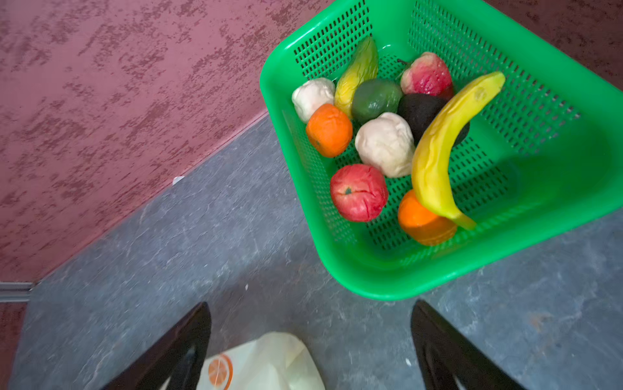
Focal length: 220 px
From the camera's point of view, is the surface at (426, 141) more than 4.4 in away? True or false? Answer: True
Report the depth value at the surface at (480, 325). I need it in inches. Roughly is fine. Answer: 9 in
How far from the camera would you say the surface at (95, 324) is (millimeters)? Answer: 449 mm
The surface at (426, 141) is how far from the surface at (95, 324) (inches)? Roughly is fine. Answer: 27 in
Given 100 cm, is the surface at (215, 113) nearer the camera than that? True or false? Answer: True
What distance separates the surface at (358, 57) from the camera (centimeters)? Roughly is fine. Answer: 34 cm
